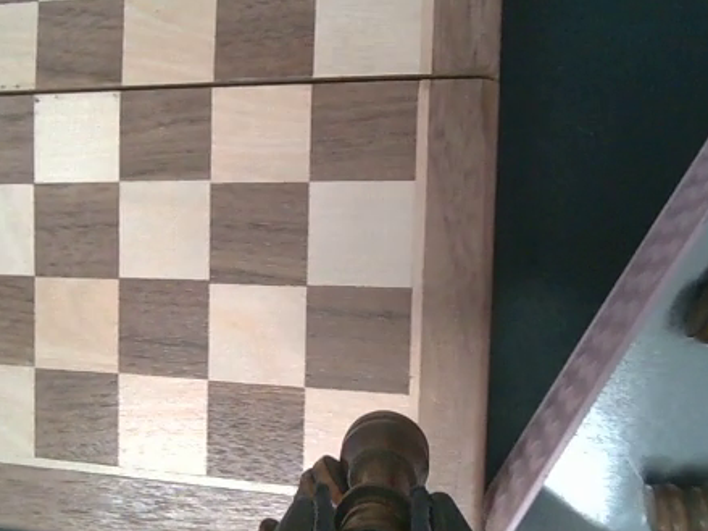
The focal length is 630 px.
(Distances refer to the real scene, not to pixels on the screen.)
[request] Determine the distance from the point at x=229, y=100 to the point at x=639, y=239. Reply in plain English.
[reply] Approximately 12.8cm.
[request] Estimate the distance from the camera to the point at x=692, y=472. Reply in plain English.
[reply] Looks like 18.0cm.
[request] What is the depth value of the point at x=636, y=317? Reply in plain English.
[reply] It's about 14.5cm away.
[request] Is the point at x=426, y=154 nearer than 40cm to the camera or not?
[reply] Yes
